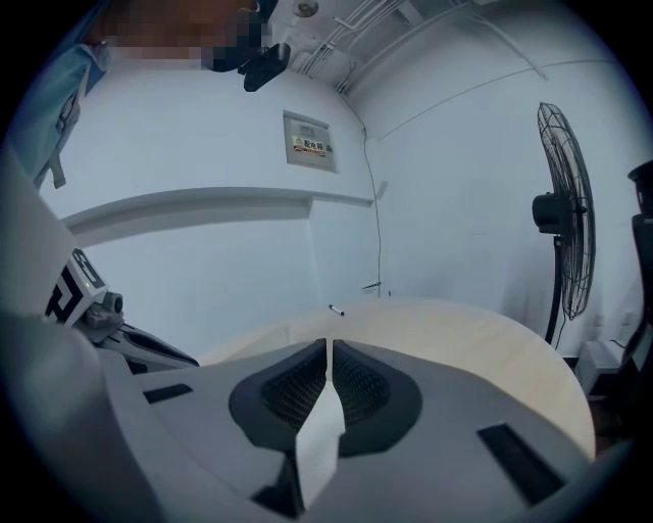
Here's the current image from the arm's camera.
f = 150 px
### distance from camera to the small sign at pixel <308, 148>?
About 113.4 cm.

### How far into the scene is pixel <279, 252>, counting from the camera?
About 106.9 cm.

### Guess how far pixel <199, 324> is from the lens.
About 72.9 cm.

